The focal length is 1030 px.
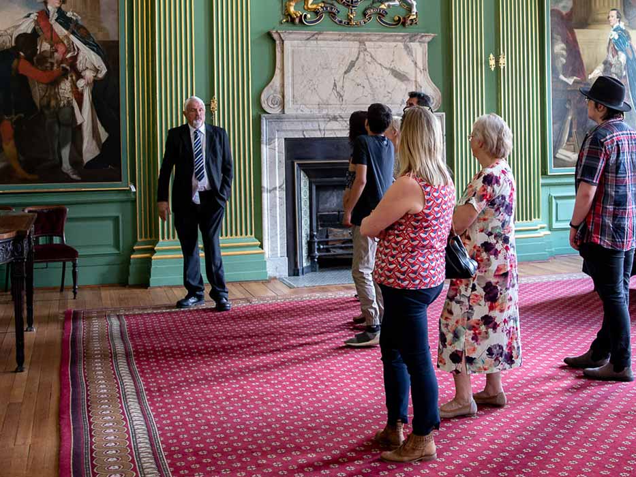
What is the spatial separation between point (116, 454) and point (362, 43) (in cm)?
602

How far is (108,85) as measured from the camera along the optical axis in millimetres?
8574

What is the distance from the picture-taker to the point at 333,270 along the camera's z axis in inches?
367

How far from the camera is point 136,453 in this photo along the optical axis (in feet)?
12.7

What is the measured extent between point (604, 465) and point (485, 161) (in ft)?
3.95

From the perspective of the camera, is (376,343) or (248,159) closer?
(376,343)

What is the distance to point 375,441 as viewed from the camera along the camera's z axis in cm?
383

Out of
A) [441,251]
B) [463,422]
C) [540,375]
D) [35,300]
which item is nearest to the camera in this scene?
[441,251]

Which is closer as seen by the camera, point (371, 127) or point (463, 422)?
point (463, 422)

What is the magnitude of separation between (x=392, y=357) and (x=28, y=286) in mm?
3302

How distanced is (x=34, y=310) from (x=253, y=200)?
228cm

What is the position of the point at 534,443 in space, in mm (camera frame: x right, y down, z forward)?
(801, 762, 3766)

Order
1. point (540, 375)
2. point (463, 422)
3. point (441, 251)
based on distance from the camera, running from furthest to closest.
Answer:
1. point (540, 375)
2. point (463, 422)
3. point (441, 251)

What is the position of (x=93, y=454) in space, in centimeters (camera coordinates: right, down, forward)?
(-81, 79, 386)

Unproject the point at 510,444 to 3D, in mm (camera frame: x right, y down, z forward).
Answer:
(710, 763, 3771)

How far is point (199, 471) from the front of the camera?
3618 millimetres

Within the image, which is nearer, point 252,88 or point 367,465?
point 367,465

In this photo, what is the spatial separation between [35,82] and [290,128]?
210 cm

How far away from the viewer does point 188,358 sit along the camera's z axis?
5.59 meters

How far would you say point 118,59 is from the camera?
337 inches

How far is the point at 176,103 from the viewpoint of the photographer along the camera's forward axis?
867 centimetres

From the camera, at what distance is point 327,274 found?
29.6ft

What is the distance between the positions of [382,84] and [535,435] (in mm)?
5831
